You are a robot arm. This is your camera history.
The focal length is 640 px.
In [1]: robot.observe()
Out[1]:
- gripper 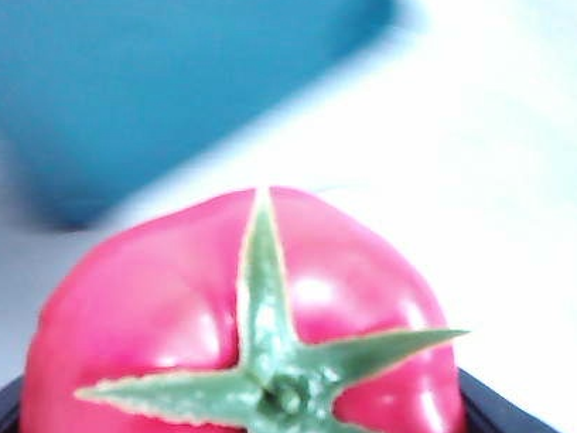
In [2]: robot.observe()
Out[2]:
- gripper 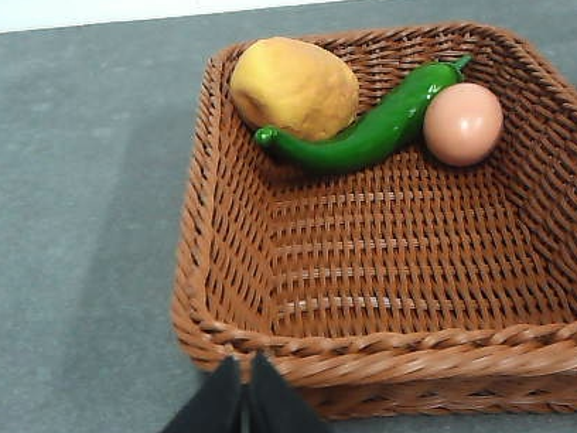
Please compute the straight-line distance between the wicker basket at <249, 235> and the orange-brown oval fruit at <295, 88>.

3.6 inches

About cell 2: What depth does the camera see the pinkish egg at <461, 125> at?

14.2 inches

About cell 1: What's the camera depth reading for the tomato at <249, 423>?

3.5 inches

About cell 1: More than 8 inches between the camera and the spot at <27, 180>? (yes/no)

yes

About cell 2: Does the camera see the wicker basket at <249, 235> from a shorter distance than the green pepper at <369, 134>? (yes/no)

yes

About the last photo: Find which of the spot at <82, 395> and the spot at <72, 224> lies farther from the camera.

the spot at <72, 224>

